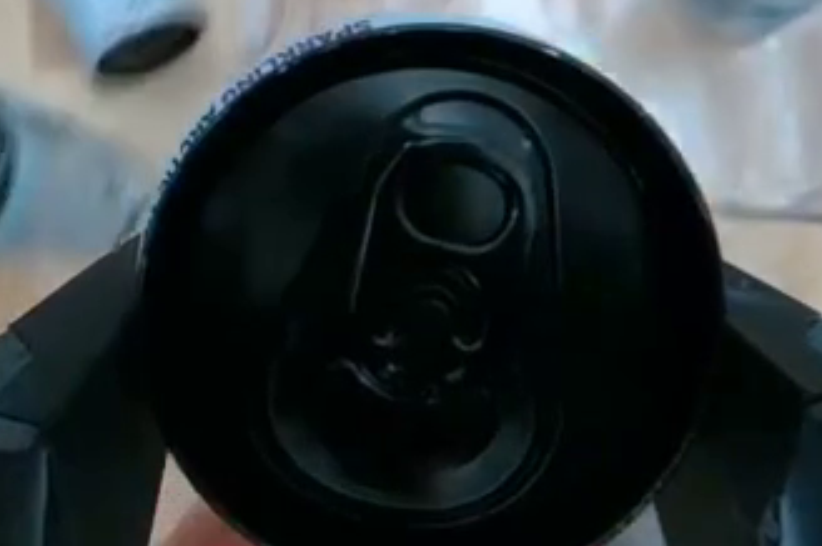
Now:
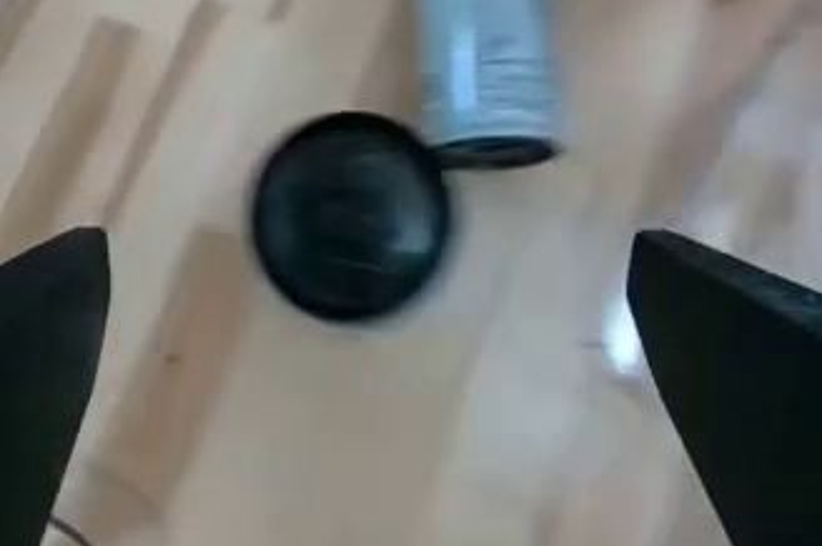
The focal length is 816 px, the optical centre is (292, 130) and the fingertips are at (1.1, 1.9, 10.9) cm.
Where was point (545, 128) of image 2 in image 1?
[160, 15]
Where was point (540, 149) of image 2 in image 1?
[176, 31]
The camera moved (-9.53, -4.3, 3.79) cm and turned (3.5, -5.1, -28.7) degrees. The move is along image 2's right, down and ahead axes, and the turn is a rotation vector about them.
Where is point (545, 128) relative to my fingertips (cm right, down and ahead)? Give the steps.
Same point in image 1: (160, 15)
Lens distortion: small
Corrected for the turn = (160, 15) rotated by (-3.5, 5.1, 28.7) degrees = (289, 33)
Disparity in x = 289 − 545 = -256 px
Pixels from centre = 289 − 292 = -3 px
Depth = (focal length × move right − pixels from centre × move ahead) ÷ disparity = (816 × (-9.53) − (-3) × 3.79) ÷ (-256) = (-7776.48 − (-11.37)) ÷ (-256) = -7765.11 ÷ (-256) = 30.3 cm
Right of the camera = (x − centre x) × depth ÷ focal length = (545 − 292) × 30.3 ÷ 816 = 9.4 cm
Down from the camera = (y − centre y) × depth ÷ focal length = (128 − 130) × 30.3 ÷ 816 = -0.1 cm
Offset = (right, down, depth) − fingertips = (9.4, -0.1, 30.3) − (1.1, 1.9, 10.9) = (8.3, -2.0, 19.4) cm
Between the fingers? no
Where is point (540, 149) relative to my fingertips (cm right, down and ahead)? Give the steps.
Same point in image 1: (176, 31)
Lens distortion: small
Corrected for the turn = (176, 31) rotated by (-3.5, 5.1, 28.7) degrees = (296, 55)
Disparity in x = 296 − 540 = -244 px
Pixels from centre = 296 − 292 = 4 px
Depth = (focal length × move right − pixels from centre × move ahead) ÷ disparity = (816 × (-9.53) − 4 × 3.79) ÷ (-244) = (-7776.48 − 15.16) ÷ (-244) = -7791.64 ÷ (-244) = 31.9 cm
Right of the camera = (x − centre x) × depth ÷ focal length = (540 − 292) × 31.9 ÷ 816 = 9.7 cm
Down from the camera = (y − centre y) × depth ÷ focal length = (149 − 130) × 31.9 ÷ 816 = 0.7 cm
Offset = (right, down, depth) − fingertips = (9.7, 0.7, 31.9) − (1.1, 1.9, 10.9) = (8.6, -1.2, 21.0) cm
Between the fingers? no
